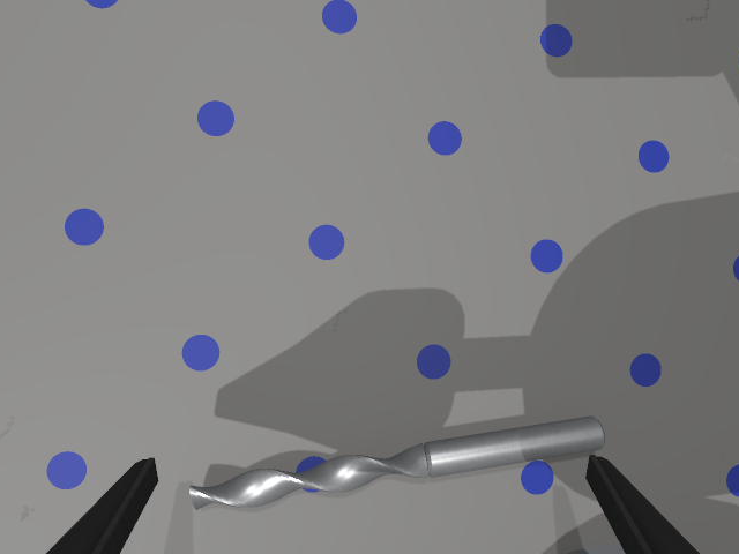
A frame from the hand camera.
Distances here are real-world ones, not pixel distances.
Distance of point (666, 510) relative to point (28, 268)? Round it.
Roughly 0.16 meters.
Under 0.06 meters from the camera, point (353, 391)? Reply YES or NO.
NO.
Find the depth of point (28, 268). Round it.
Roughly 0.12 meters.
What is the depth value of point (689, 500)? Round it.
Roughly 0.13 meters.
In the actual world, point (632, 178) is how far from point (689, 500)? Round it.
Roughly 0.08 meters.
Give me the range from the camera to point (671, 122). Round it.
Roughly 0.13 meters.
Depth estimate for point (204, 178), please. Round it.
Roughly 0.12 meters.
